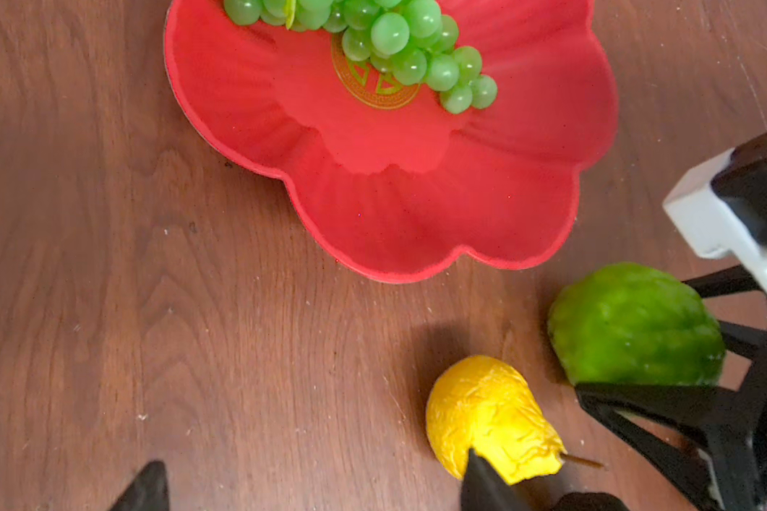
fingertip plane to the small yellow fruit	9.0 cm
the red scalloped fruit bowl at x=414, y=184 along-axis offset from the fingertips	17.9 cm
